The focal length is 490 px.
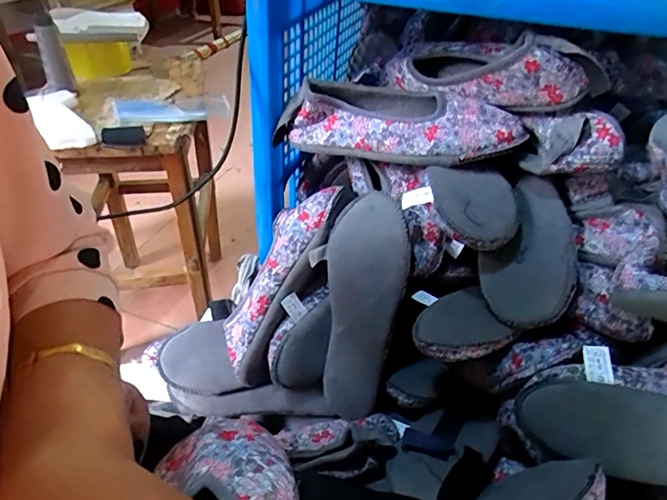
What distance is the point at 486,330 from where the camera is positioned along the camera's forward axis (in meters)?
0.463

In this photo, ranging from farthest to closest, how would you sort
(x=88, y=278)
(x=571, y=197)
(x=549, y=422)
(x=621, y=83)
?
(x=621, y=83) → (x=571, y=197) → (x=549, y=422) → (x=88, y=278)

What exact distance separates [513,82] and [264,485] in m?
0.389

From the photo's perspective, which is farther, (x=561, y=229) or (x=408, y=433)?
(x=408, y=433)

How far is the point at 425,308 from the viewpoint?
0.517 m

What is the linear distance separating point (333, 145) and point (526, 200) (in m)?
0.206

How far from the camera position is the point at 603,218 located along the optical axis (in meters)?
0.477

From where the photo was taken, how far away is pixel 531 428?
452 millimetres

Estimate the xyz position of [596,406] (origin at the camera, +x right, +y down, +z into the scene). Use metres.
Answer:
(0.219, 0.131, 0.408)

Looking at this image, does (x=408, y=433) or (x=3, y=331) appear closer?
(x=3, y=331)

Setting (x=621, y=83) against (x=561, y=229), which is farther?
(x=621, y=83)

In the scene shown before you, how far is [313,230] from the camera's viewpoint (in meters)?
0.545

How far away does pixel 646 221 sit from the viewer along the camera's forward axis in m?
0.454

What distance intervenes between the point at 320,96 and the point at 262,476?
0.385m

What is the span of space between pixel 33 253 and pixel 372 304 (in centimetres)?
33.8

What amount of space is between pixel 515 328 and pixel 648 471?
5.89 inches

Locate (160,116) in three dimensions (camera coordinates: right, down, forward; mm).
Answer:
(-237, -183, 664)

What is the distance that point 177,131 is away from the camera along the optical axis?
64.6 cm

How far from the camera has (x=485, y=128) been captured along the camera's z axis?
475 mm

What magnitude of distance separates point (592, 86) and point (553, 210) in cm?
12.3

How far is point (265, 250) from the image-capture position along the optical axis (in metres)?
0.648

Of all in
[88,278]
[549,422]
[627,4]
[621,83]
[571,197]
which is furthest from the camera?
[621,83]

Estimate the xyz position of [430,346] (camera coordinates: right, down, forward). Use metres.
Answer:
(0.090, 0.090, 0.454)
